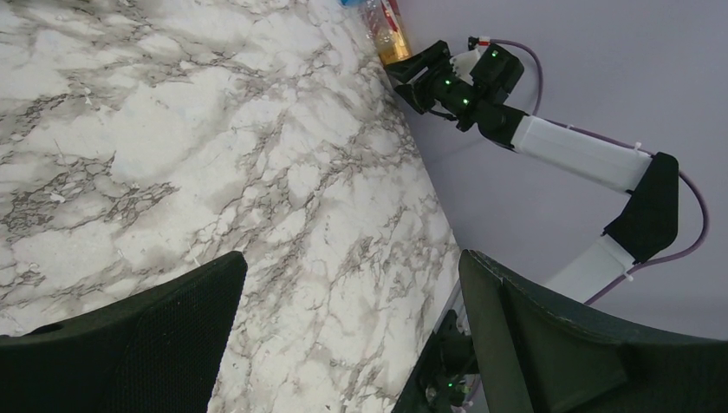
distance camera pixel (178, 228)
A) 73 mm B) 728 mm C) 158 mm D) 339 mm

D)

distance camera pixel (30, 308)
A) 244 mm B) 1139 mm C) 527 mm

A)

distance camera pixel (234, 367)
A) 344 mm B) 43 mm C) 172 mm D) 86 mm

A)

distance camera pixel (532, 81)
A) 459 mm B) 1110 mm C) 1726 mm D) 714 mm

D)

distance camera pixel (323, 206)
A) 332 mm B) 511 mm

B)

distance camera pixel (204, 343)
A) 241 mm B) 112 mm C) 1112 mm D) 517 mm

B)

